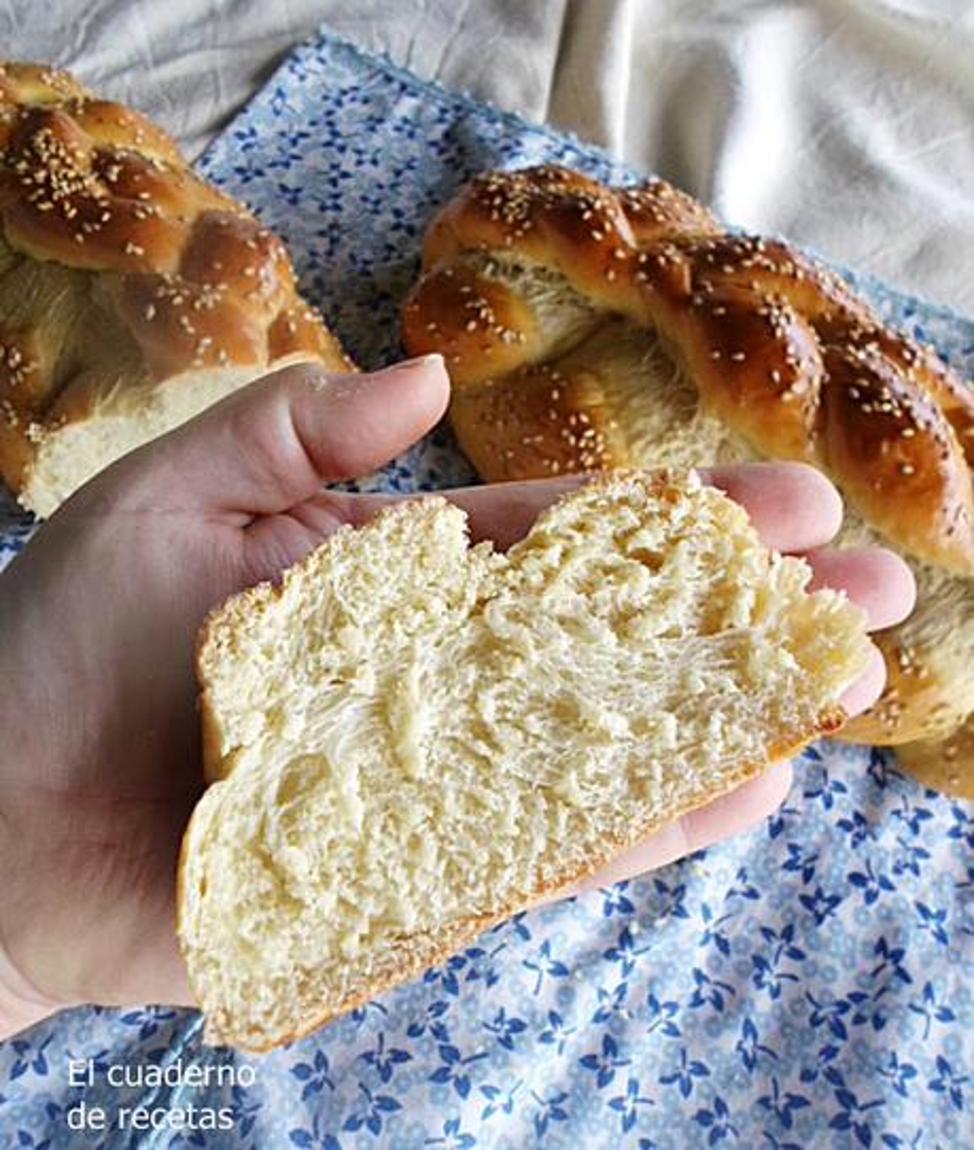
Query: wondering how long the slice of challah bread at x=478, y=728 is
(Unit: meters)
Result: 0.105 m
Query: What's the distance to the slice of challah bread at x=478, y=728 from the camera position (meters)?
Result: 0.308 m
